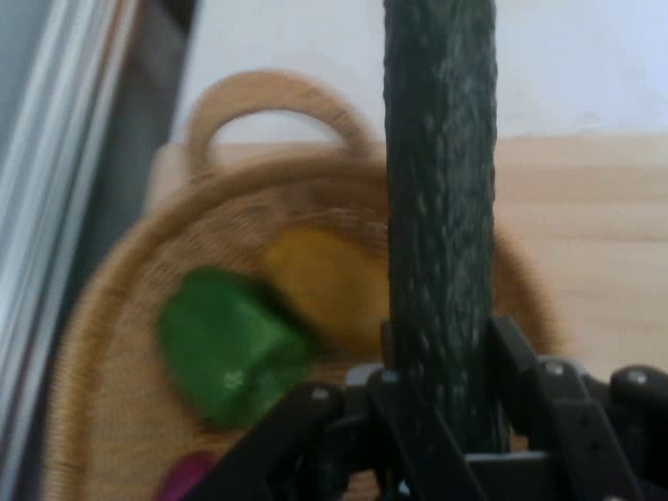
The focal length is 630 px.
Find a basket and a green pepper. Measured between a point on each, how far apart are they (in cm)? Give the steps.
Basket: pixel (121, 427), depth ≈ 38.1 cm
Green pepper: pixel (235, 354), depth ≈ 35.4 cm
Gap across the image ≈ 8.6 cm
Depth gap = 38.1 − 35.4 = 2.7 cm
Total distance = √(gap across the image² + depth gap²) = √(8.6² + 2.7²) = 9.0 cm
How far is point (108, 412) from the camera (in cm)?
38.1
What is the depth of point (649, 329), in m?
0.349
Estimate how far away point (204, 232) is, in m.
0.394
